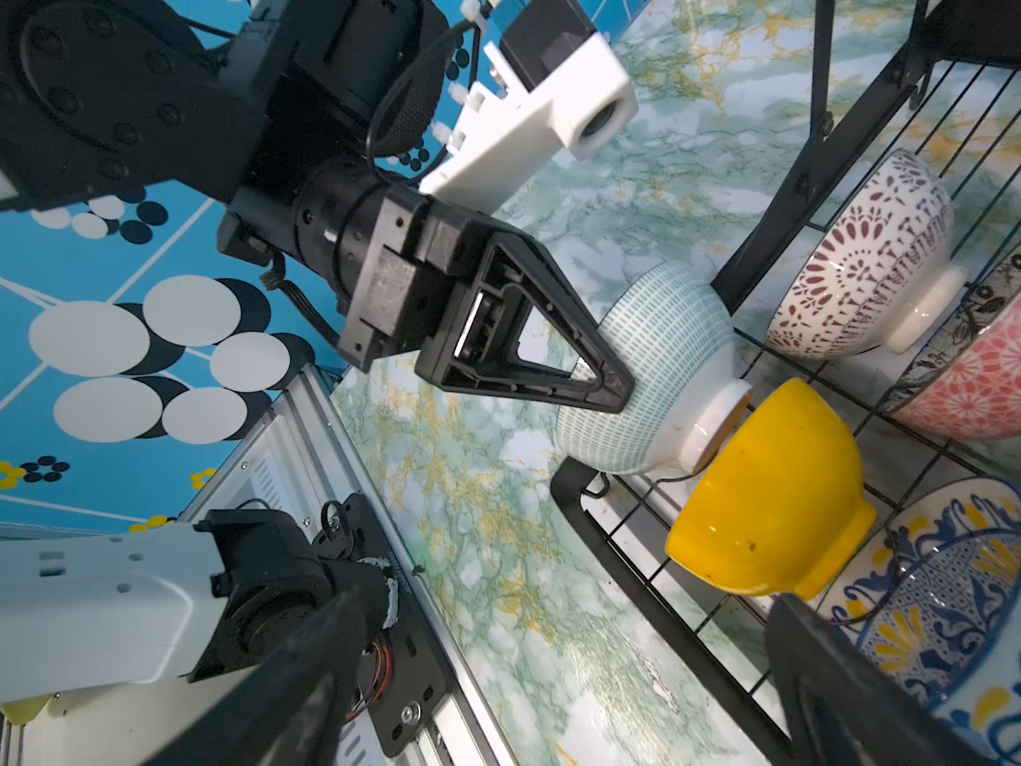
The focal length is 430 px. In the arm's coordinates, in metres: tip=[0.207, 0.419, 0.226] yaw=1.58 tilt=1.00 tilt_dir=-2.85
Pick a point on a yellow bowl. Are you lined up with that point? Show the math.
Yellow bowl: pixel (777, 517)
Where the gripper would land if lowered vertically: (691, 617)
Gap right in the picture ≈ 0.054 m
Gap up in the picture ≈ 0.036 m
Picture right, in the arm's axes = (cos(yaw), sin(yaw)) = (cos(1.58), sin(1.58)) = (-0.009, 1.000)
Picture up, in the arm's axes = (-sin(yaw), cos(yaw)) = (-1.000, -0.009)
Move = gap right · picture right + gap up · picture up = 0.054 · (-0.009, 1.000) + 0.036 · (-1.000, -0.009) = (-0.036, 0.054) m
Target = tip + move = (0.207, 0.419) + (-0.036, 0.054) = (0.171, 0.473) m
Length of the move = √((-0.036)² + 0.054²) = 0.065 m
Lined up (within 0.02 m)? 0.065 ≥ 0.02, so no
